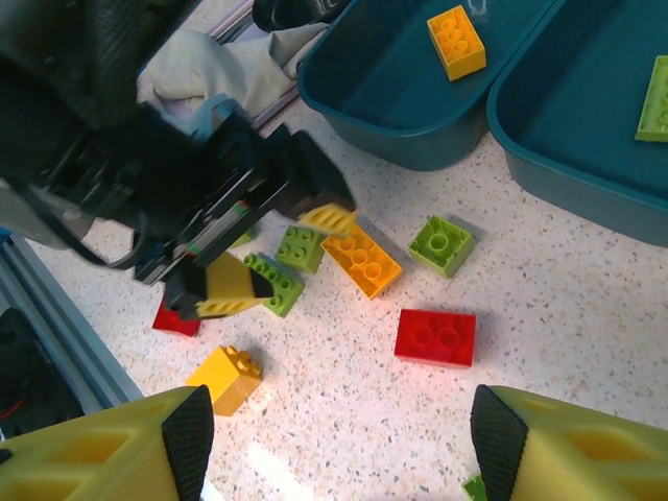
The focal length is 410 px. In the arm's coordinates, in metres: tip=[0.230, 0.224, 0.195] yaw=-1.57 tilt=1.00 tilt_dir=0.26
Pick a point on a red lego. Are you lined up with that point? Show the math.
Red lego: pixel (436, 338)
Going straight down, the gripper lands at: (457, 445)
Gap right in the image ≈ -0.001 m
Gap up in the image ≈ 0.060 m
Image right, in the arm's axes = (cos(yaw), sin(yaw)) = (cos(-1.57), sin(-1.57)) = (0.001, -1.000)
Image up, in the arm's axes = (-sin(yaw), cos(yaw)) = (1.000, 0.001)
Move = gap right × image right + gap up × image up = -0.001 × (0.001, -1.000) + 0.060 × (1.000, 0.001) = (0.060, 0.001) m
New position = tip + move = (0.230, 0.224) + (0.060, 0.001) = (0.290, 0.225) m
Distance to move = √(0.060² + 0.001²) = 0.060 m
Lined up (within 0.02 m)? 0.060 ≥ 0.02, so no
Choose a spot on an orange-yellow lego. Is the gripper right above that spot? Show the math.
Orange-yellow lego: pixel (457, 44)
Going straight down, the gripper lands at: (457, 445)
Gap right in the image ≈ 0.048 m
Gap up in the image ≈ 0.305 m
Image right, in the arm's axes = (cos(yaw), sin(yaw)) = (cos(-1.57), sin(-1.57)) = (0.001, -1.000)
Image up, in the arm's axes = (-sin(yaw), cos(yaw)) = (1.000, 0.001)
Move = gap right × image right + gap up × image up = 0.048 × (0.001, -1.000) + 0.305 × (1.000, 0.001) = (0.305, -0.048) m
New position = tip + move = (0.230, 0.224) + (0.305, -0.048) = (0.535, 0.176) m
Distance to move = √(0.305² + (-0.048)²) = 0.309 m
Lined up (within 0.02 m)? 0.309 ≥ 0.02, so no
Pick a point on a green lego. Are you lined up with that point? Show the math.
Green lego: pixel (442, 245)
Going straight down, the gripper lands at: (457, 445)
Gap right in the image ≈ 0.009 m, ignoring height (the point only appears left of the landing spot because of the viewpoint)
Gap up in the image ≈ 0.127 m
Image right, in the arm's axes = (cos(yaw), sin(yaw)) = (cos(-1.57), sin(-1.57)) = (0.001, -1.000)
Image up, in the arm's axes = (-sin(yaw), cos(yaw)) = (1.000, 0.001)
Move = gap right × image right + gap up × image up = 0.009 × (0.001, -1.000) + 0.127 × (1.000, 0.001) = (0.127, -0.009) m
New position = tip + move = (0.230, 0.224) + (0.127, -0.009) = (0.357, 0.215) m
Distance to move = √(0.127² + (-0.009)²) = 0.127 m
Lined up (within 0.02 m)? 0.127 ≥ 0.02, so no
